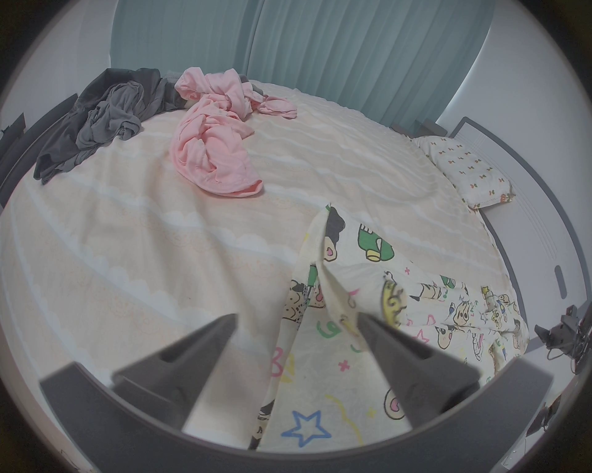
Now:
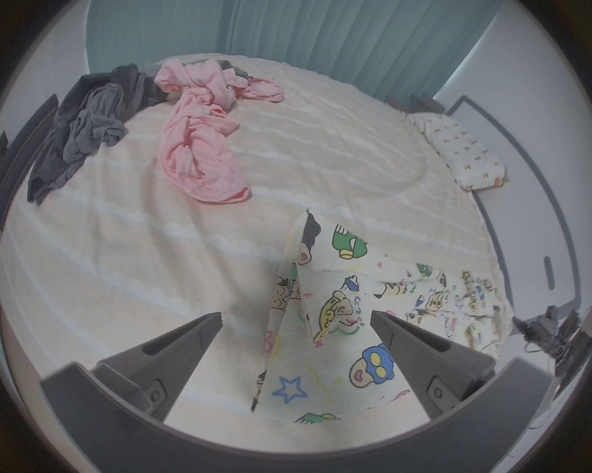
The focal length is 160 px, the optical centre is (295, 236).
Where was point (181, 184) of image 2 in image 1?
[190, 174]
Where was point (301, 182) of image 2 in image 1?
[317, 185]
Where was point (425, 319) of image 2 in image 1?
[455, 335]
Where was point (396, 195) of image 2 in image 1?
[411, 206]
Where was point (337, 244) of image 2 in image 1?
[363, 243]
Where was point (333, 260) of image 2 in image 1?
[360, 260]
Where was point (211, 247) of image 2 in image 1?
[214, 239]
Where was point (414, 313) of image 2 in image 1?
[445, 328]
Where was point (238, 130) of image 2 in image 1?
[253, 136]
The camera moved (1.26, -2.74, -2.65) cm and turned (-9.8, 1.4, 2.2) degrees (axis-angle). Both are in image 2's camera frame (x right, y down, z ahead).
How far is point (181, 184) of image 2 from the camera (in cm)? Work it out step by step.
Same point in image 1: (190, 174)
Lens distortion: too large to triangulate
Depth ≈ 16.0 cm
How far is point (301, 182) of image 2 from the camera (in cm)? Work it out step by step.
Same point in image 1: (317, 185)
Lens distortion: small
Without the rotation = (317, 185) rotated by (9.8, -1.4, -2.2) degrees = (312, 152)
Parallax in y = 152 − 182 = -30 px
Pixels from centre = 152 − 236 = -84 px
Depth = (focal length × move down − pixels from centre × move ahead) / parallax = (160 × (-2.74) − (-84) × (-2.65)) / (-30) = (-438.4 − 222.6) / (-30) = -661 / (-30) = 22.0 cm
